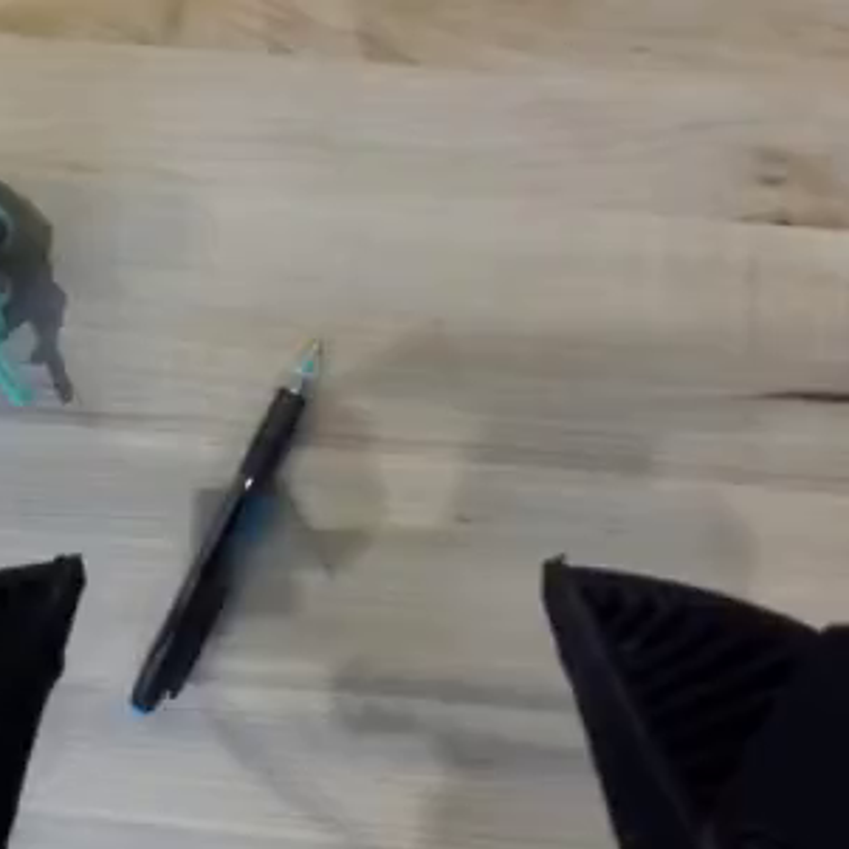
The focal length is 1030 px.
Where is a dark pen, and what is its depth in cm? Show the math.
Pixel: (207, 588)
Opposite edges: (145, 713), (321, 350)
Size in the image = √((321 − 145)² + (713 − 350)²) = 403 px
Real size ≈ 14.6 cm
Distance from the camera = focal length × real size / size in the image = 1030 × 14.6 / 403 = 37.3 cm
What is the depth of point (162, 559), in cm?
37.9
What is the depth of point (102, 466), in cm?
37.8
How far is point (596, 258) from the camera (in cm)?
36.5
